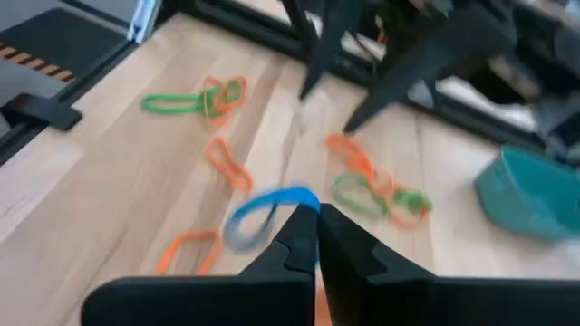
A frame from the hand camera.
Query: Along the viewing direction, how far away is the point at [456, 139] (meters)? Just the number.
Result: 0.500
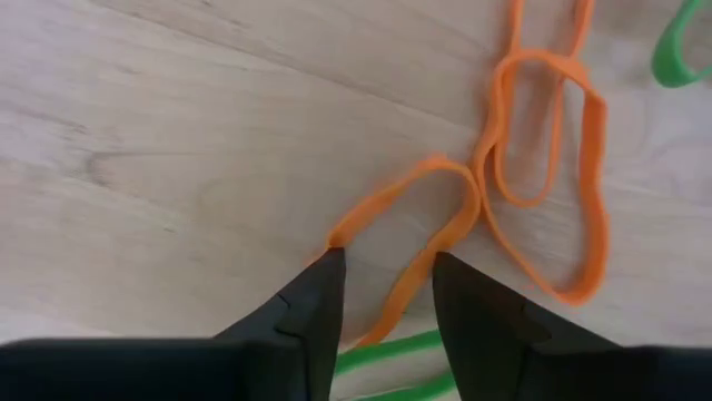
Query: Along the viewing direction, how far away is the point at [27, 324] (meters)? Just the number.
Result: 0.105
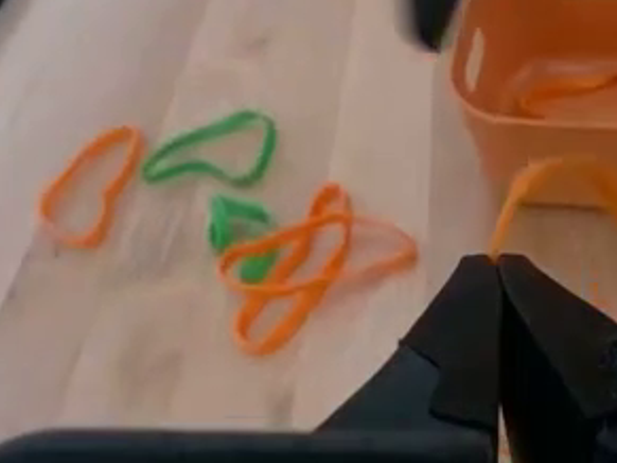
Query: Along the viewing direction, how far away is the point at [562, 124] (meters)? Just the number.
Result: 0.213
